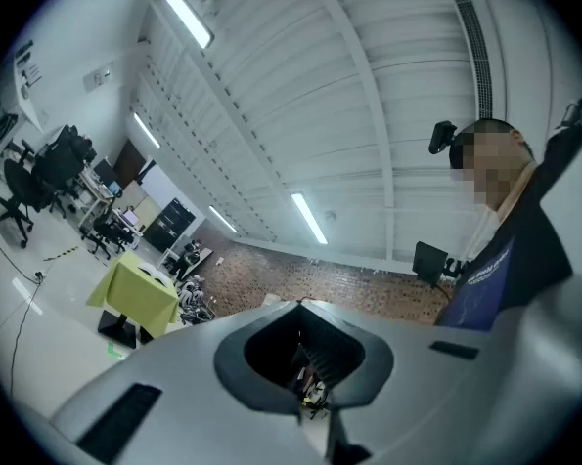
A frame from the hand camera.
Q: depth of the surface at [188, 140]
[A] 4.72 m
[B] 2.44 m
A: B
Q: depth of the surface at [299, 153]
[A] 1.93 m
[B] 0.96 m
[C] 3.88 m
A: A
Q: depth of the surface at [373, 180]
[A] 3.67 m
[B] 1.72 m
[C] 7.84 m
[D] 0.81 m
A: B
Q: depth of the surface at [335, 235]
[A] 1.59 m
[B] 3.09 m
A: B
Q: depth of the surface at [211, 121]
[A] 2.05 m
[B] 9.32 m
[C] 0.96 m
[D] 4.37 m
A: A
